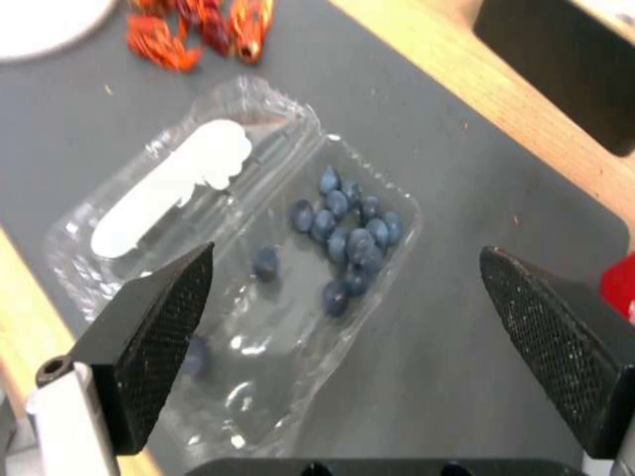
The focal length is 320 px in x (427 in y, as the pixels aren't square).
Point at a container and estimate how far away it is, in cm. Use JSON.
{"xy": [318, 266], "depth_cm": 25.5}
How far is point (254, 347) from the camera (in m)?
0.221
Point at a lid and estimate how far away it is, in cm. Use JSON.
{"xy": [171, 192], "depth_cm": 23.1}
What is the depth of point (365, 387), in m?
0.221
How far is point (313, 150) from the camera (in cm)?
30.5
